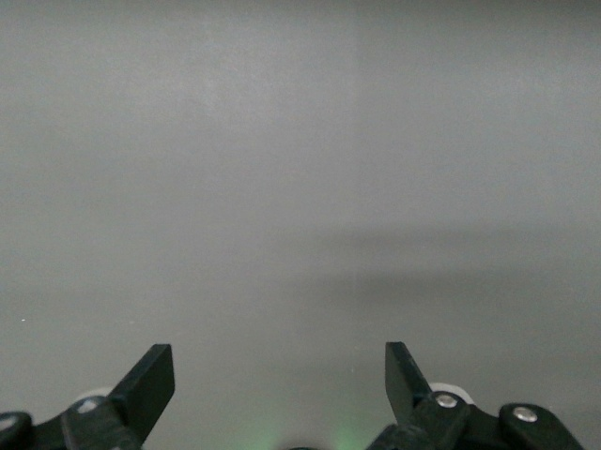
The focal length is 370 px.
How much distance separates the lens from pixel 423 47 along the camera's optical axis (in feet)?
1.658

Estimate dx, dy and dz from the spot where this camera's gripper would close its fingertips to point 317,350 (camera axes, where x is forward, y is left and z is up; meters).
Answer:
(0.445, -0.035, -0.141)

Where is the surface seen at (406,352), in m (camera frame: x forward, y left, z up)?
(0.137, -0.039, -0.047)

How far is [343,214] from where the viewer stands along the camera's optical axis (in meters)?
0.559

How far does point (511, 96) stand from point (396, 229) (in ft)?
0.818

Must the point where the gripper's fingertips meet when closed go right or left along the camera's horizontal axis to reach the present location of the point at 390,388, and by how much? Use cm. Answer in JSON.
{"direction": "right", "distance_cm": 4.5}

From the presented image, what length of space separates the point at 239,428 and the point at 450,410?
64.6cm

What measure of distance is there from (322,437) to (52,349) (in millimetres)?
497

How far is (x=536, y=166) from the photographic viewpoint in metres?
0.537

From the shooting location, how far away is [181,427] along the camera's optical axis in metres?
0.651

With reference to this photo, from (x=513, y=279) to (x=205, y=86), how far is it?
55.8cm

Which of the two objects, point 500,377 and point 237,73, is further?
point 500,377

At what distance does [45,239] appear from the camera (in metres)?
0.579

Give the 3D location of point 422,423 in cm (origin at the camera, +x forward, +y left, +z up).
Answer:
(9.6, -3.2, -5.2)

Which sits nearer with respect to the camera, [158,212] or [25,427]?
[25,427]

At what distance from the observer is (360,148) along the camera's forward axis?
538mm

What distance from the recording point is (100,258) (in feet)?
1.918

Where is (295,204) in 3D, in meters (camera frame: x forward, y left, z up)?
(0.558, 0.012, 0.037)

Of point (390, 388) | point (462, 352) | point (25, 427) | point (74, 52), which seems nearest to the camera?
point (25, 427)

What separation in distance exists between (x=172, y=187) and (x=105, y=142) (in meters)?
0.118

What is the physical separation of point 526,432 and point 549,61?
0.582 meters

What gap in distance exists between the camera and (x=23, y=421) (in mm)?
98

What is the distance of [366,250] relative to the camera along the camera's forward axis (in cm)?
57.1

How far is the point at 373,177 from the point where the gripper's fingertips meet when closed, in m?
0.423

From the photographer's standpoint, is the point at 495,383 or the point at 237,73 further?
the point at 495,383

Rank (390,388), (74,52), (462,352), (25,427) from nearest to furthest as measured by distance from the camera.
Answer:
(25,427) → (390,388) → (74,52) → (462,352)

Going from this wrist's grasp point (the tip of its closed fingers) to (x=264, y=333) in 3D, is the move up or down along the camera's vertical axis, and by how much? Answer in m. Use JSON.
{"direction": "down", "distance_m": 0.112}
